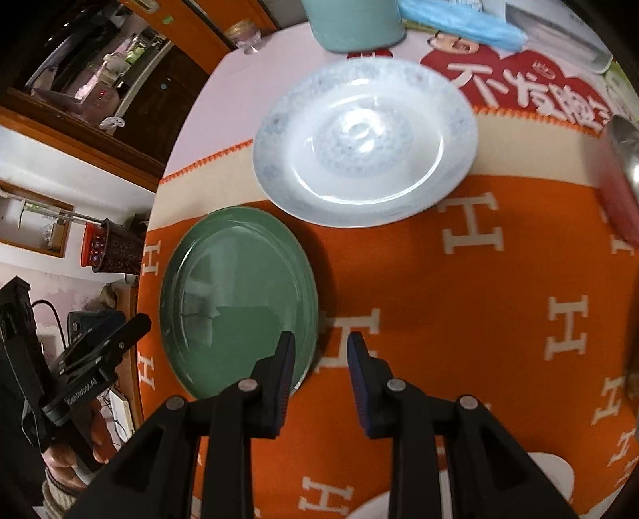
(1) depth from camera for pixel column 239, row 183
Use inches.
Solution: Around 8.5 inches
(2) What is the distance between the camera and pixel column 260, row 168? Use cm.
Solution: Around 17.6 centimeters
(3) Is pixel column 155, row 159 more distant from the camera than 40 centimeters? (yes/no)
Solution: Yes
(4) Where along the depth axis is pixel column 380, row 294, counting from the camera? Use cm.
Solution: Around 15.6 centimeters
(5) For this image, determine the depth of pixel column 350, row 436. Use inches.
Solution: Around 5.8 inches
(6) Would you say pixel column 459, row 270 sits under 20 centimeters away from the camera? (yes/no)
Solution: Yes
